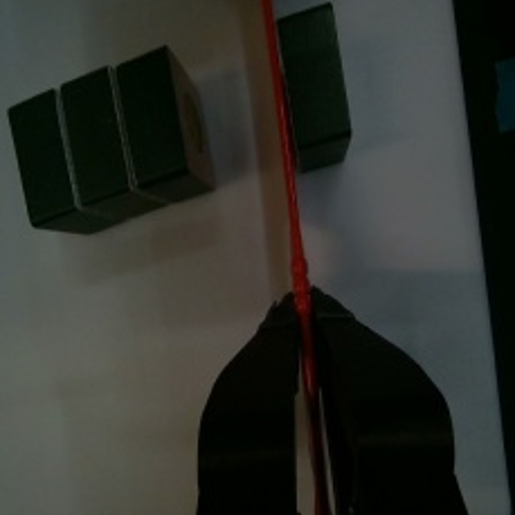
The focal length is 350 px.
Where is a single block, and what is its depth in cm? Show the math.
Position in the image: (311, 86)
Edges: (286, 91), (344, 83)
Size in pixels = √((344 − 286)² + (91 − 83)²) = 59 px
True size ≈ 2.1 cm
Depth = focal length × true size ÷ size in pixels = 350 × 2.1 ÷ 59 = 12.5 cm
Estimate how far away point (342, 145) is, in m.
0.135
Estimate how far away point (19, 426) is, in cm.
18.1
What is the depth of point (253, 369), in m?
0.087
